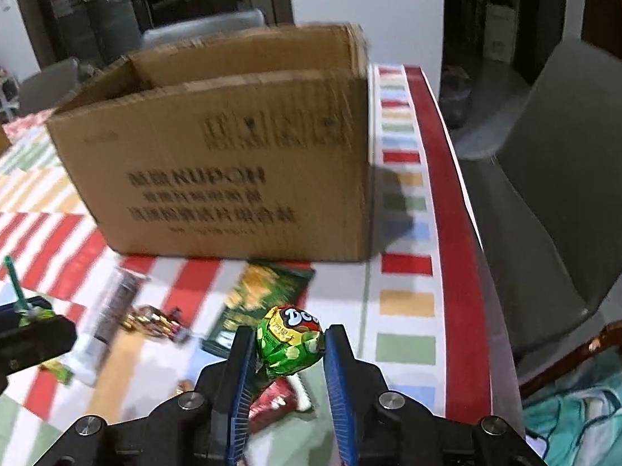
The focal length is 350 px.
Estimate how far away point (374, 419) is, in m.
0.076
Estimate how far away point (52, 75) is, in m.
0.775
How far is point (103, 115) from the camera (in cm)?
18.8
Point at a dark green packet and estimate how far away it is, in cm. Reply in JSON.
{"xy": [264, 285], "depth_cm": 25.0}
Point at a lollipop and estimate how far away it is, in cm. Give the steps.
Location: (289, 332)
Endpoints: (284, 304), (295, 372)
Span in the image = √((295 - 284)² + (372 - 304)²) = 69 px
Physical span ≈ 2.4 cm
Distance = focal length × physical span / span in the image = 350 × 2.4 / 69 = 12.2 cm
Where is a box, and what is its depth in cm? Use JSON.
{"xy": [230, 145], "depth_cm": 19.5}
